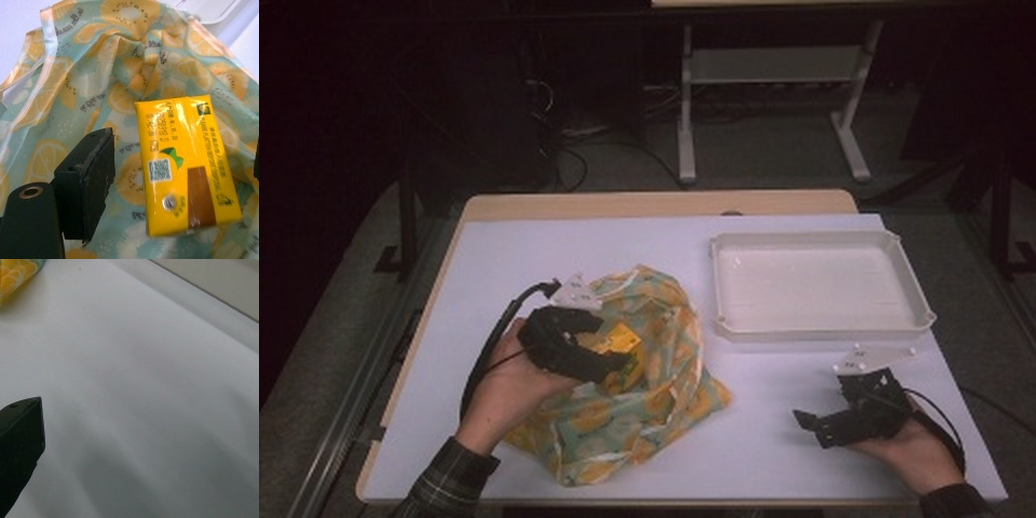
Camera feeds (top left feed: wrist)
A ruler laid along the yellow tissue packet near column 185, row 162 would read about 6.9 centimetres.
In reality, the yellow tissue packet near column 185, row 162 is 4.5 centimetres wide.
The distance from the camera to the yellow tissue packet near column 185, row 162 is 12.3 centimetres.
